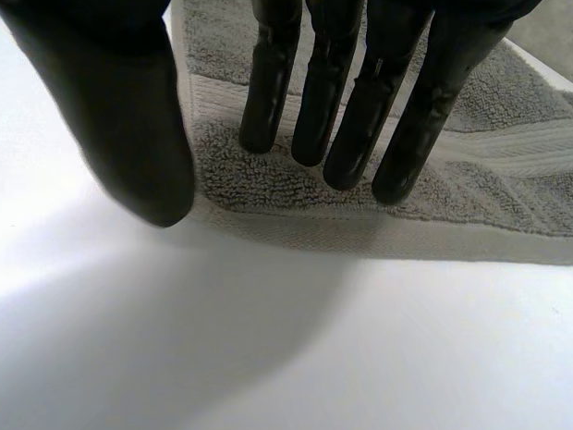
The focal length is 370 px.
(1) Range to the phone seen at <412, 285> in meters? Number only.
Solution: not in this picture
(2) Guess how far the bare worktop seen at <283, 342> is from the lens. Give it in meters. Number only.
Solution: 0.115
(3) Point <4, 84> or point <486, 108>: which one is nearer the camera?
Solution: point <4, 84>
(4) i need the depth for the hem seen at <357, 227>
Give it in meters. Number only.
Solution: 0.150
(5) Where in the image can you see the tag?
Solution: not in the image
